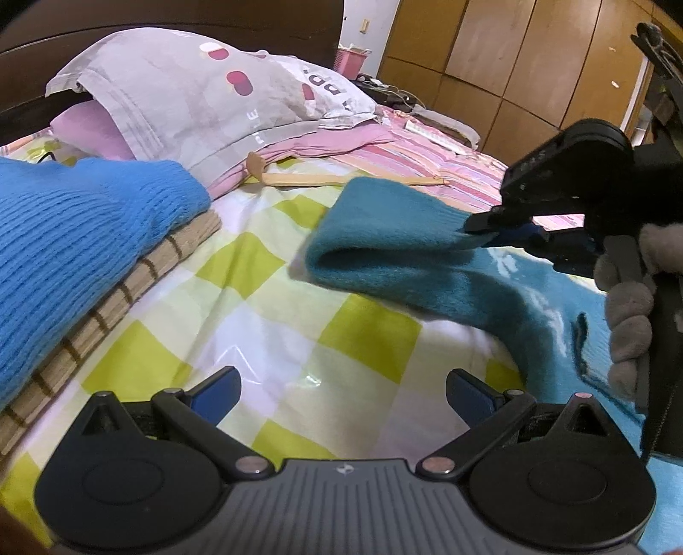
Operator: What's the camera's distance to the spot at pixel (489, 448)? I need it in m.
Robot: 0.064 m
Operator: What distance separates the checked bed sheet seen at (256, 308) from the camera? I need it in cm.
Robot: 19.3 cm
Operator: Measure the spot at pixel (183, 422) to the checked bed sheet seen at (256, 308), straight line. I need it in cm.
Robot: 12.5 cm
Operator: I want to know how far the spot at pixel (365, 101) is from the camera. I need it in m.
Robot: 0.586 m
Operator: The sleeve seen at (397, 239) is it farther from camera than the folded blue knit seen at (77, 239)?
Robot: yes
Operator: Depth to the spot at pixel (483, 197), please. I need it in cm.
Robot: 57.0 cm
